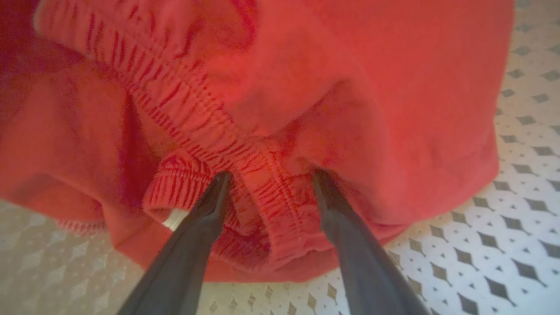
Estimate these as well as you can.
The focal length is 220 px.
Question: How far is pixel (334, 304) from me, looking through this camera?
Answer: Around 11.6 cm.

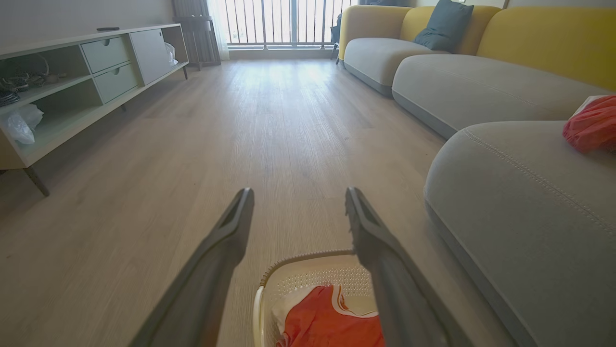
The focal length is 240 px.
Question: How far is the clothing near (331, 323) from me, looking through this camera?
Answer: Around 47.0 cm.

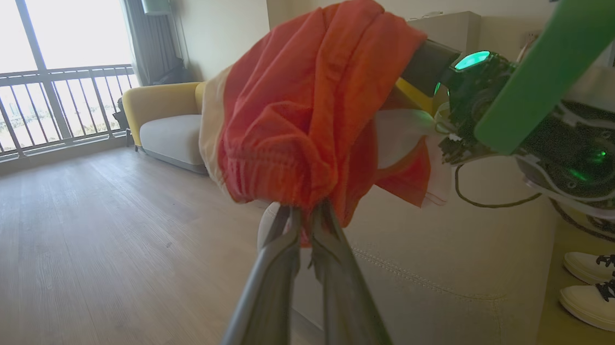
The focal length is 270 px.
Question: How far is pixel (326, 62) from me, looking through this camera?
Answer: Around 11.9 cm.

